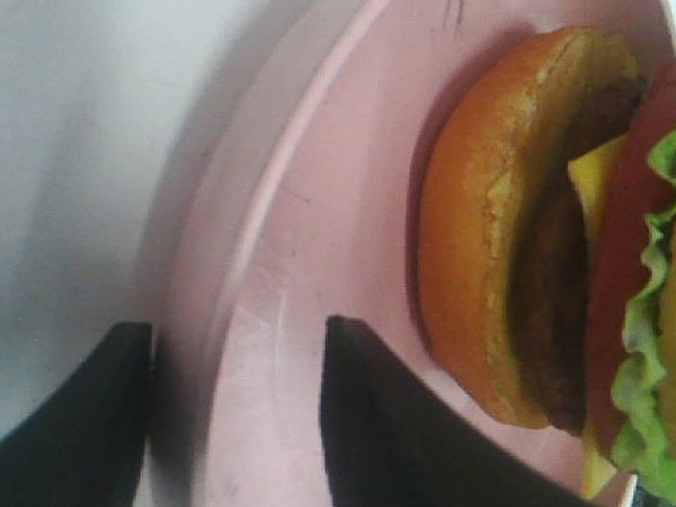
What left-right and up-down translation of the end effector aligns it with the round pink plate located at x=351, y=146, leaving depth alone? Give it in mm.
26 millimeters right, then 25 millimeters up
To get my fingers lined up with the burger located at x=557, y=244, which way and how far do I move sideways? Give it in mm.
68 millimeters right
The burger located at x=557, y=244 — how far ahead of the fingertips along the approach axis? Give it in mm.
33 millimeters
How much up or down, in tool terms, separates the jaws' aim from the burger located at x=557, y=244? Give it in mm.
8 millimeters up
